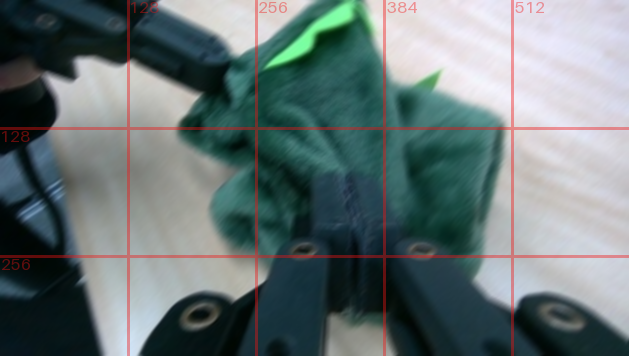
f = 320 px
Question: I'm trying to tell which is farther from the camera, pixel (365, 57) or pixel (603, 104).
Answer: That's pixel (603, 104).

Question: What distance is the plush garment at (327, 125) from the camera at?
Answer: Its depth is about 12.4 cm.

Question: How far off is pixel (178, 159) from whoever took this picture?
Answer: 24.7 cm, roughly.

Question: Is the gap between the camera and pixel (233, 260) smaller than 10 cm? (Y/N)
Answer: N

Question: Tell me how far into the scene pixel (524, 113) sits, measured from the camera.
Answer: 20.4 cm.

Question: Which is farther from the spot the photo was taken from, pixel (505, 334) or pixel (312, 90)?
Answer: Pixel (312, 90), it's more distant.

